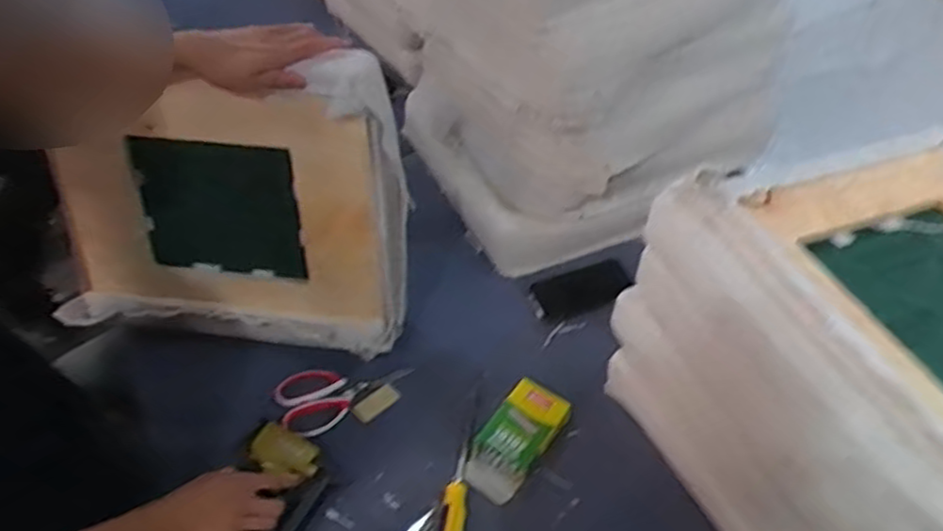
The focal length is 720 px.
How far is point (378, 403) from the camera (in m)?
1.006
